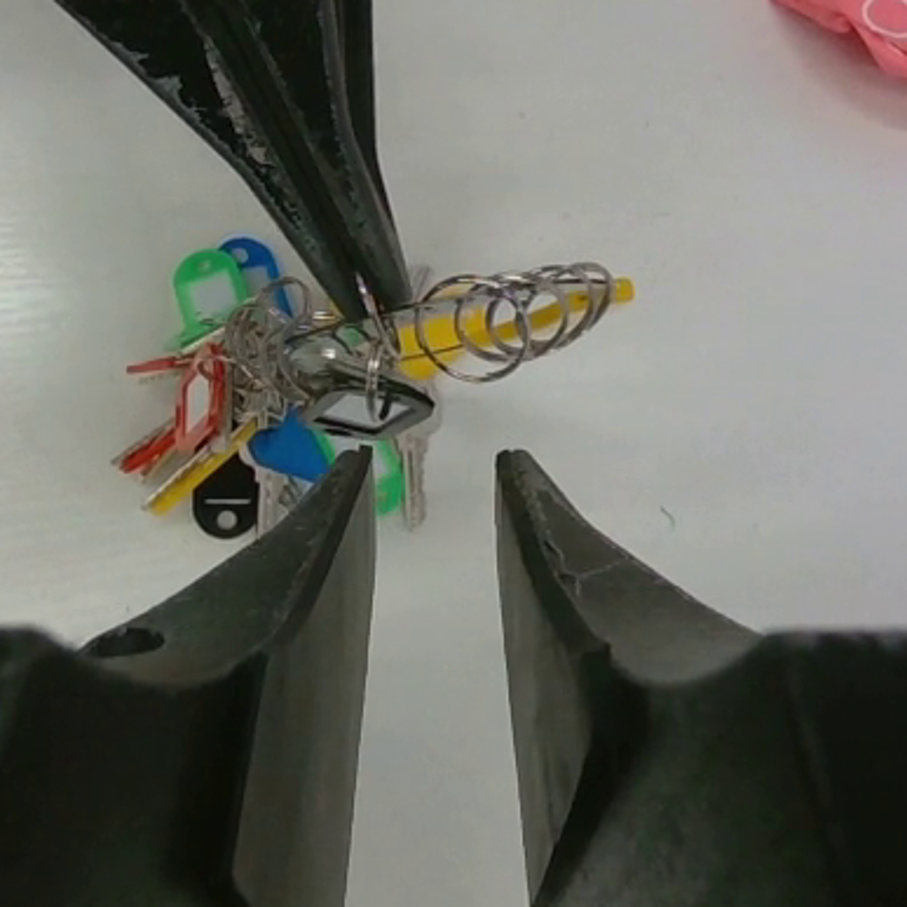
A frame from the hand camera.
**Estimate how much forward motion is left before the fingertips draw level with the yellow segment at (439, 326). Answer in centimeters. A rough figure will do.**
3 centimeters

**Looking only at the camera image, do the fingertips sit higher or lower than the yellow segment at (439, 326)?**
lower

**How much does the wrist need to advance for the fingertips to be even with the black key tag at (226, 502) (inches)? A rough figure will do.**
3 inches

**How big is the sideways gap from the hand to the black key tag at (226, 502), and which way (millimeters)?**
70 millimeters left

